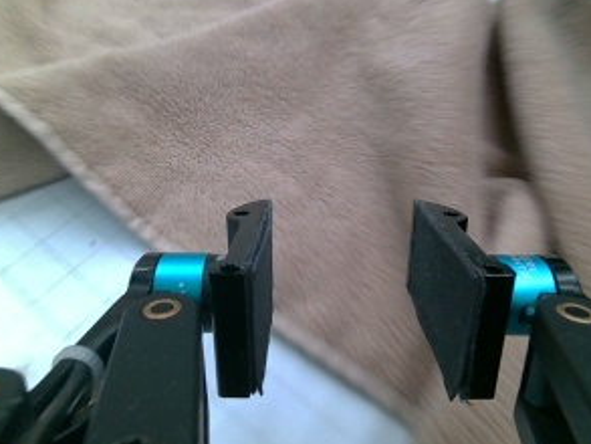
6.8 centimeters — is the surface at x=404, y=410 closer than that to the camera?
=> No
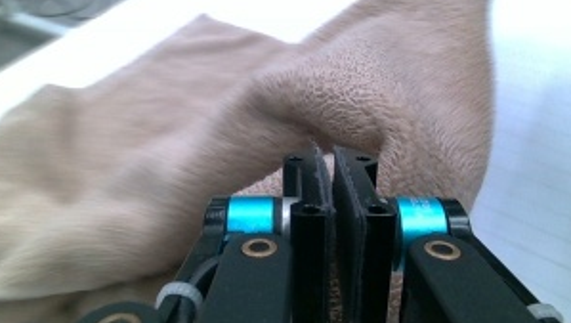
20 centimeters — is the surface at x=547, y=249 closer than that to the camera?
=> No
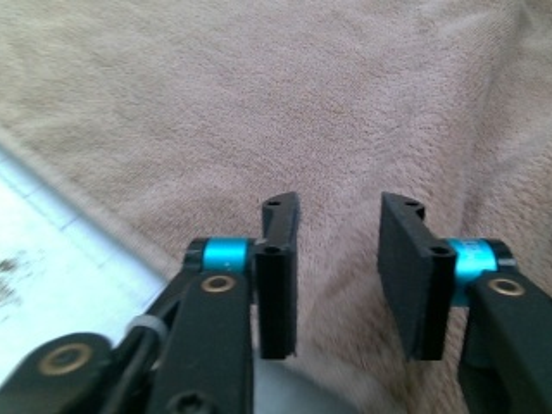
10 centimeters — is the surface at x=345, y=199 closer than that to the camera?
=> No
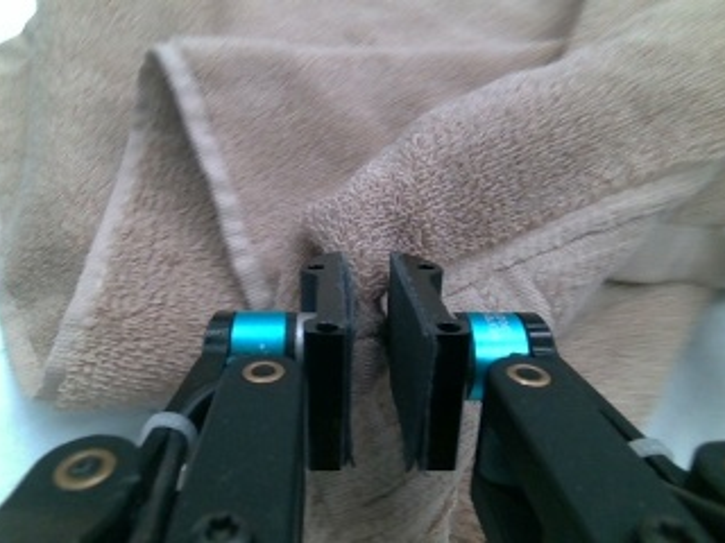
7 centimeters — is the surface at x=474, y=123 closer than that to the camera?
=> No
